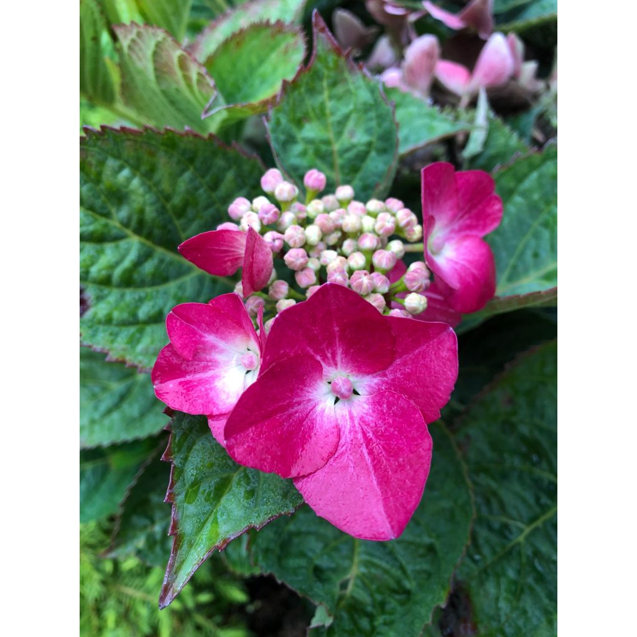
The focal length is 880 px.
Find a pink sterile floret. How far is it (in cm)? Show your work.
Location: (346, 409)
Endpoints: (346, 531), (348, 290)
Size in pixels = √((348 − 346)² + (531 − 290)²) = 241 px
Physical size ≈ 4.5 cm
Distance from the camera = focal length × physical size / size in pixels = 880 × 4.5 / 241 = 16.4 cm
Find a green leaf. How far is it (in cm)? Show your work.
Location: (148, 232)
Endpoints: (112, 356), (177, 134)
Size in pixels = √((177 − 112)² + (356 − 134)²) = 231 px
Physical size ≈ 5.4 cm
Distance from the camera = focal length × physical size / size in pixels = 880 × 5.4 / 231 = 20.6 cm
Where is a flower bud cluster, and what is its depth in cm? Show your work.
Location: (332, 242)
Endpoints: (229, 208), (427, 277)
Size in pixels = √((427 − 229)² + (277 − 208)²) = 210 px
Physical size ≈ 4.6 cm
Distance from the camera = focal length × physical size / size in pixels = 880 × 4.6 / 210 = 19.3 cm
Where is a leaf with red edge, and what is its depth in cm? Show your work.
Location: (213, 500)
Endpoints: (167, 605), (205, 418)
Size in pixels = √((205 − 167)² + (605 − 418)²) = 191 px
Physical size ≈ 3.7 cm
Distance from the camera = focal length × physical size / size in pixels = 880 × 3.7 / 191 = 17.0 cm
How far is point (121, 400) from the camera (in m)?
0.272
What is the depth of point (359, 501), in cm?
16.4
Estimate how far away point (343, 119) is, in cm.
22.2
